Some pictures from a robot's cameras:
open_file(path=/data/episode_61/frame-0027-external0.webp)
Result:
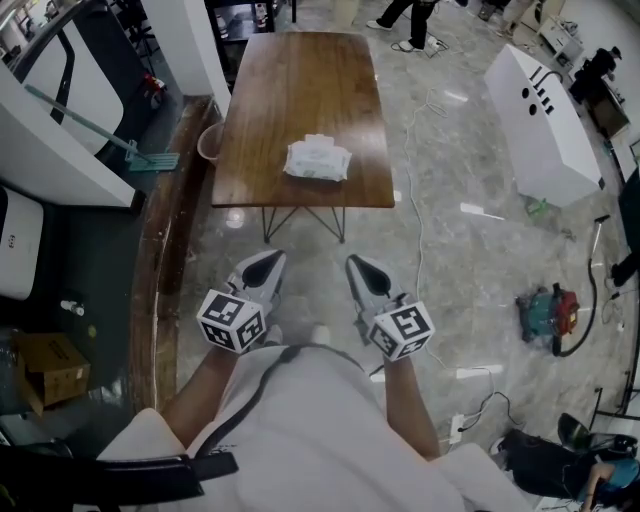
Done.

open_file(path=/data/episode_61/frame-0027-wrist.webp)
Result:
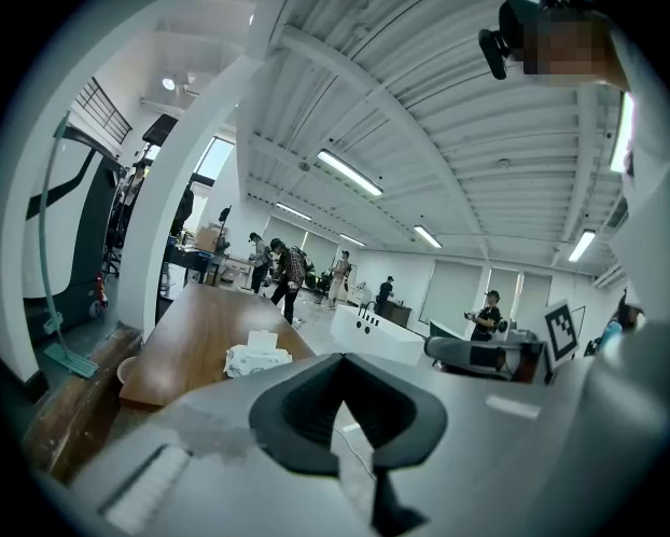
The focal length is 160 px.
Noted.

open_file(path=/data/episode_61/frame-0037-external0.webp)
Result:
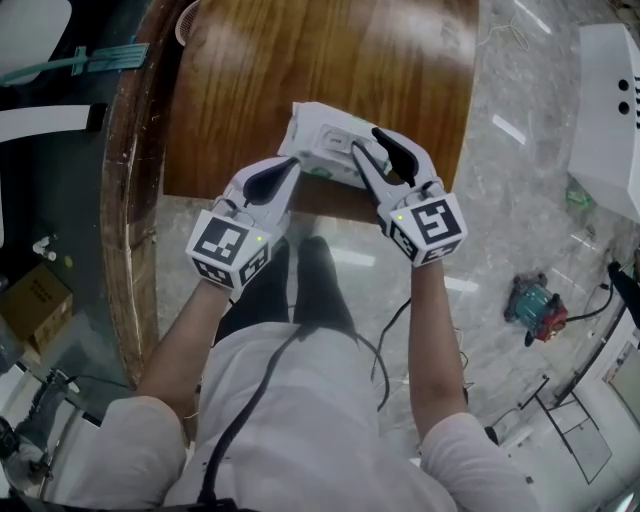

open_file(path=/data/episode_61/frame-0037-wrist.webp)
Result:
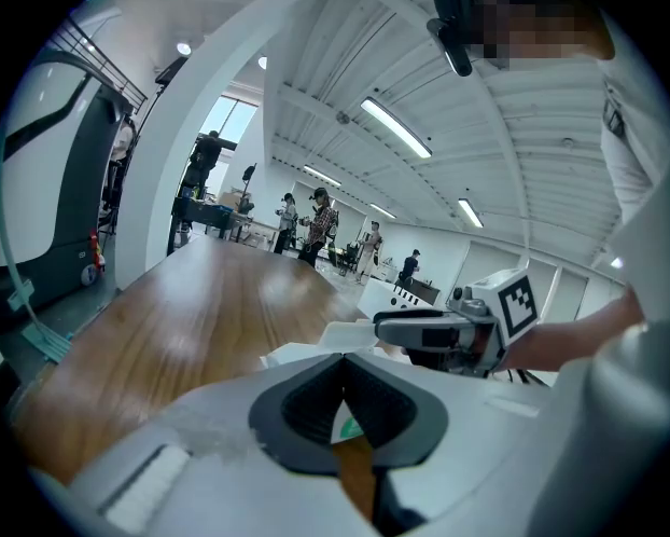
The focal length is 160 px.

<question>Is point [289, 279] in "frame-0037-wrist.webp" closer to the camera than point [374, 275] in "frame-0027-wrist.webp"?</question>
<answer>Yes</answer>
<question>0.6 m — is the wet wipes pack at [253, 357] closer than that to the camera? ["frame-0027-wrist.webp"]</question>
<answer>Yes</answer>
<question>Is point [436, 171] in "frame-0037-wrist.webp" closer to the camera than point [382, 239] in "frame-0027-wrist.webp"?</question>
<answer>Yes</answer>
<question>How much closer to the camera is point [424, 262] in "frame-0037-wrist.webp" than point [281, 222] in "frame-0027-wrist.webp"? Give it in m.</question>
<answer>0.99 m</answer>
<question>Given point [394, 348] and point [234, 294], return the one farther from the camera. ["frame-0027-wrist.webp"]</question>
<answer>Point [394, 348]</answer>
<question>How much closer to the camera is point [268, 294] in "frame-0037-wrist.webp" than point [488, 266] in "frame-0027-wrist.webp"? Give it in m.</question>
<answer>2.94 m</answer>
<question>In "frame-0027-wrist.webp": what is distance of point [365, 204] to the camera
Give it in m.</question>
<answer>3.30 m</answer>
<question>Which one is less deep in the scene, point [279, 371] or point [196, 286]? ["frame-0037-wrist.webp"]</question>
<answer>Point [279, 371]</answer>
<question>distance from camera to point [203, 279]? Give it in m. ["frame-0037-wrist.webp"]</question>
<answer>0.33 m</answer>
